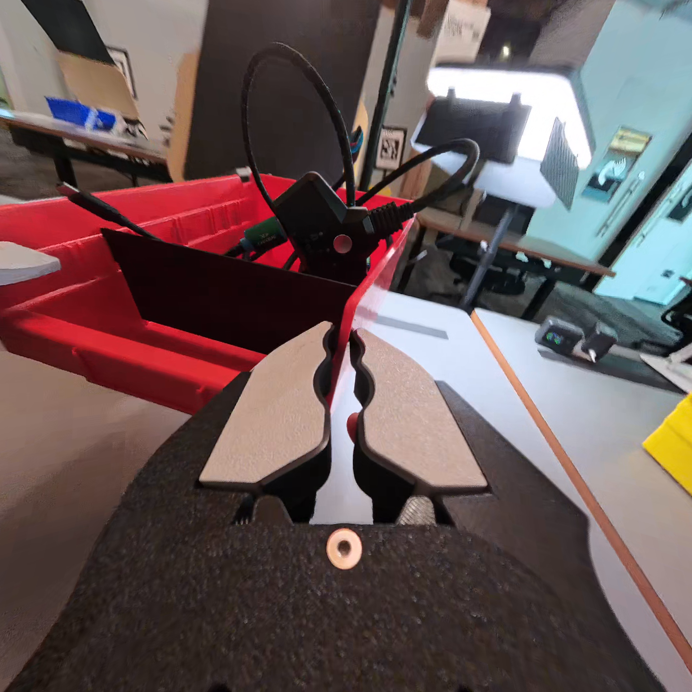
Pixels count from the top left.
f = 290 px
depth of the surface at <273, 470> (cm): 7
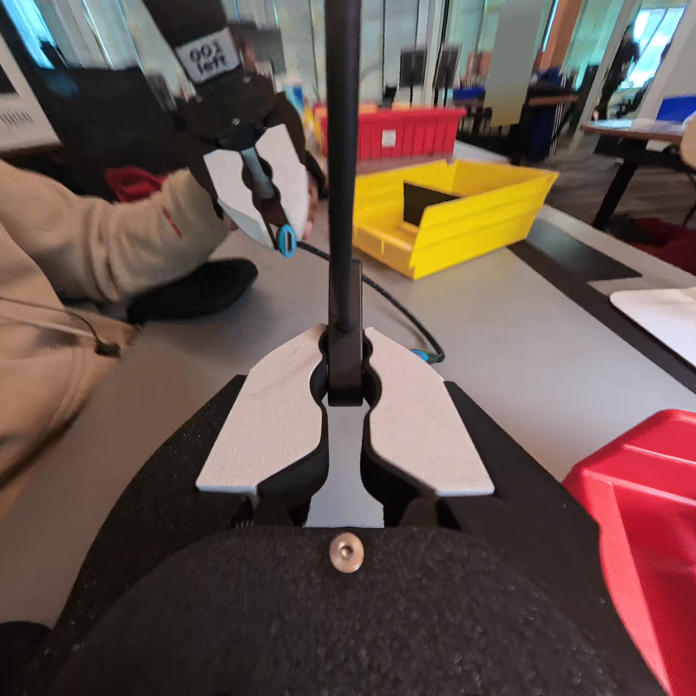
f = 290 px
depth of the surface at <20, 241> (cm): 32
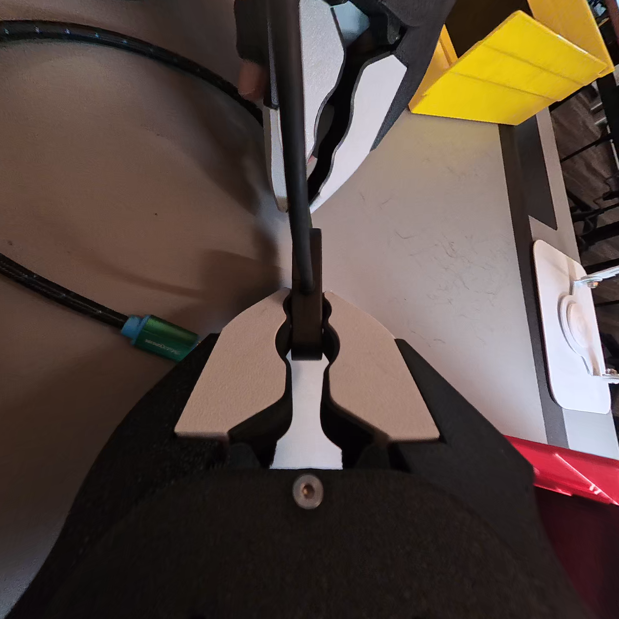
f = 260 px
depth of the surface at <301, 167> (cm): 8
